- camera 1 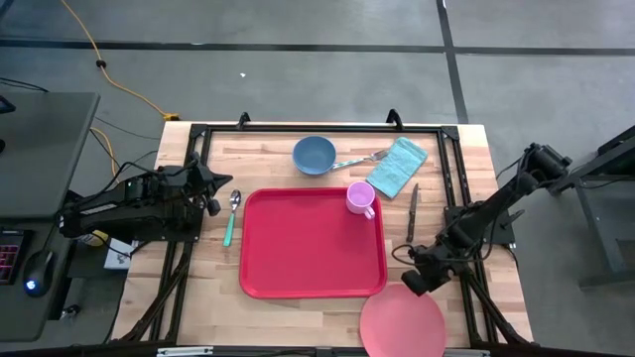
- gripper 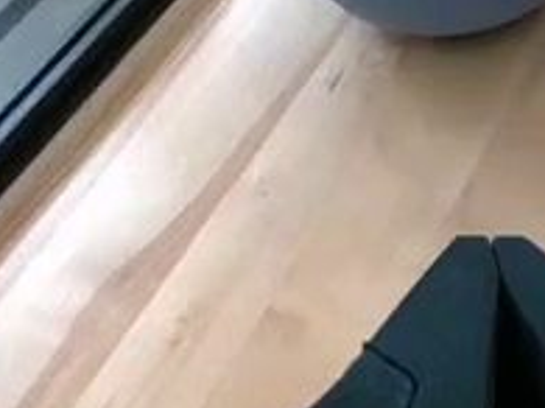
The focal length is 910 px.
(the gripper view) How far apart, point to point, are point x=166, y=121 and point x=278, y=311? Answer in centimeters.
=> 11.8 centimeters.
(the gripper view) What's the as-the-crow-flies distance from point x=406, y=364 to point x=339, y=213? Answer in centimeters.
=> 27.5 centimeters.
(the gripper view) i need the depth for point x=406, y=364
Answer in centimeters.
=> 7.2 centimeters.
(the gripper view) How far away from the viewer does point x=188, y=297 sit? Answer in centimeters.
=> 34.4 centimeters.
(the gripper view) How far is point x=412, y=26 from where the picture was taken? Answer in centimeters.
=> 36.0 centimeters.
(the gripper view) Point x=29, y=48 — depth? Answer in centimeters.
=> 204.2 centimeters.
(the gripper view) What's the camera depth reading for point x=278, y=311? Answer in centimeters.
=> 32.9 centimeters.
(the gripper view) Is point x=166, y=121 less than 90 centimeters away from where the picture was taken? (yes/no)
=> Yes.
